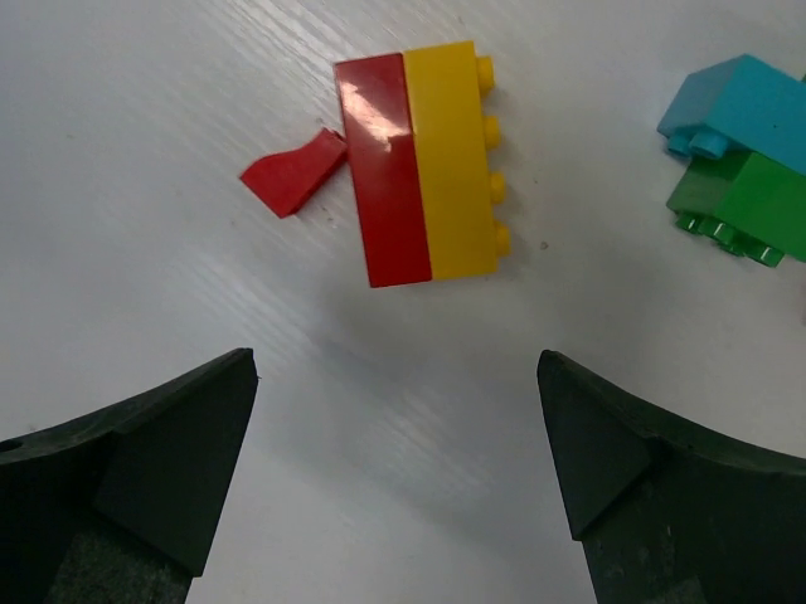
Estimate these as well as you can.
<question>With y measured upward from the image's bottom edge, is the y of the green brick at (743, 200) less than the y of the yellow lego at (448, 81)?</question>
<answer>Yes</answer>
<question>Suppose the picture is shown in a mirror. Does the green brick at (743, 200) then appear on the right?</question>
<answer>No</answer>
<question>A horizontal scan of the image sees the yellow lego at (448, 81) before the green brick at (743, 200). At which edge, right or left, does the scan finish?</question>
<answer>Right</answer>
